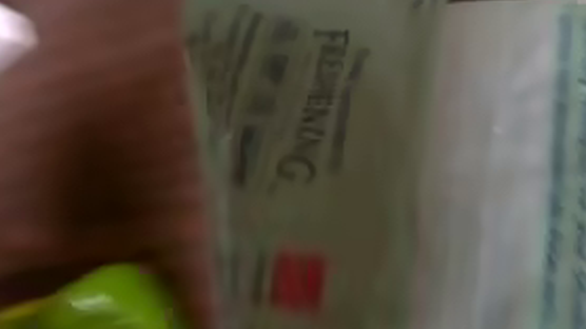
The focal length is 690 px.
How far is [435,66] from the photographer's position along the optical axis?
0.071 m

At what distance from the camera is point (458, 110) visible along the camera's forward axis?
0.221 feet

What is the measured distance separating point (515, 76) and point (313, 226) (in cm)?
2.5

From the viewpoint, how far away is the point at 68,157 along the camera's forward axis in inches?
8.15

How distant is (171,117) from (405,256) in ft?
0.491

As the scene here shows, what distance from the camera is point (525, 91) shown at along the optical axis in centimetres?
6.6

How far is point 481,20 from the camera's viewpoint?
0.071 m

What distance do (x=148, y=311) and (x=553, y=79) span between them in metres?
0.148

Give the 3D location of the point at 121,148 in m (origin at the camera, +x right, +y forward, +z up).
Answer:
(-0.046, 0.207, 0.004)

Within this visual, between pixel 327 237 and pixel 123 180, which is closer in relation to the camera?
pixel 327 237

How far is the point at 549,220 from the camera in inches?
2.38

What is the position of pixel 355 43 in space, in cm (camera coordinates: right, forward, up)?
(0.7, 7.6, 1.3)

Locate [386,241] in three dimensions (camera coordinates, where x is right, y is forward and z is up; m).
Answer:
(0.009, 0.065, -0.007)

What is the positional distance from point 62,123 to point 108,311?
54 mm

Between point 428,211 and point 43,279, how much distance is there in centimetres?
17.3

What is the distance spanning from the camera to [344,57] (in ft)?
0.249

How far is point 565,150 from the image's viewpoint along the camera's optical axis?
62mm

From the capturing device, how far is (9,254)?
0.212 m

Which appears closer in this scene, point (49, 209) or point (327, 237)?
point (327, 237)

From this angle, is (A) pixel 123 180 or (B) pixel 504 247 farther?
(A) pixel 123 180
